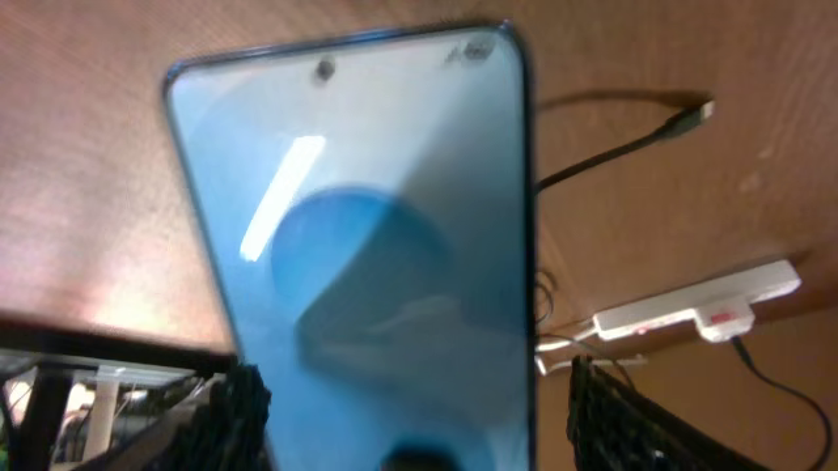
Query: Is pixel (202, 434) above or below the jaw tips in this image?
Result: below
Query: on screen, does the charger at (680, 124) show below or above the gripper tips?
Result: above
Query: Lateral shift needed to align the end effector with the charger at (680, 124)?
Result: 13.4 cm to the right
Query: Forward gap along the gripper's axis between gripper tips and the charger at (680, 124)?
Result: 14.9 cm
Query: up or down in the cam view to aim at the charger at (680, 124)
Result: up
